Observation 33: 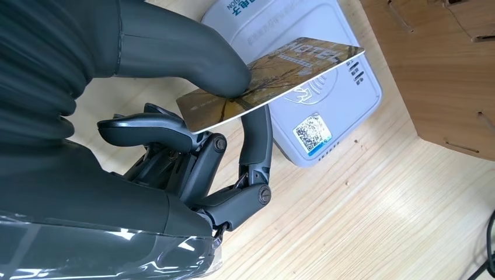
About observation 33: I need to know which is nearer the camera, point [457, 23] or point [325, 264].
point [457, 23]

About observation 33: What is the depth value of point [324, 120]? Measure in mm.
173 millimeters

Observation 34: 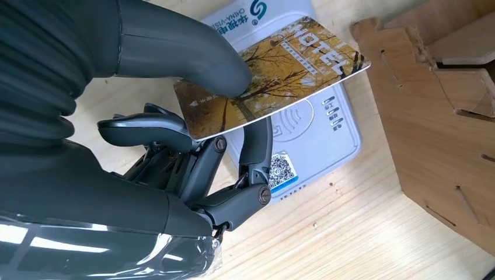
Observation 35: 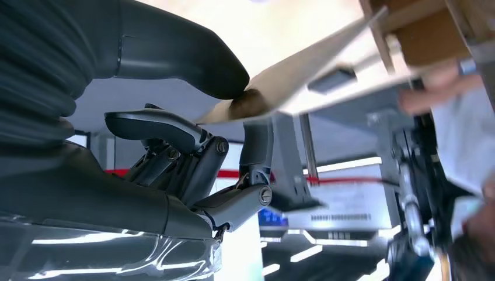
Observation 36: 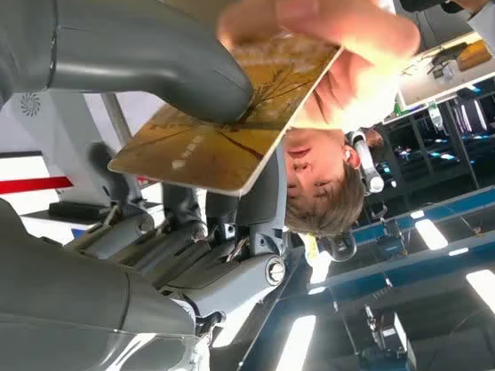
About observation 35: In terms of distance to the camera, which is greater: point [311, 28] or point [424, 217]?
point [424, 217]

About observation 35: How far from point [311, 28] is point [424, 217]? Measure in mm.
1814 millimeters

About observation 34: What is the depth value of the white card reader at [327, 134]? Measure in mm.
165 millimeters

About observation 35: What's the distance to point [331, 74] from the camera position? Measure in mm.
403 millimeters

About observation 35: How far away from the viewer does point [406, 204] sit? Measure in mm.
1680 millimeters

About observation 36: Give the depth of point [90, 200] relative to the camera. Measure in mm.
1369 millimeters

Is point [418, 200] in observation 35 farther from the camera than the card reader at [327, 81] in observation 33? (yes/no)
yes

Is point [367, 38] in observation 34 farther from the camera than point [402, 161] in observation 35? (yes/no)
no

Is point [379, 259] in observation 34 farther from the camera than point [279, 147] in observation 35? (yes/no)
no

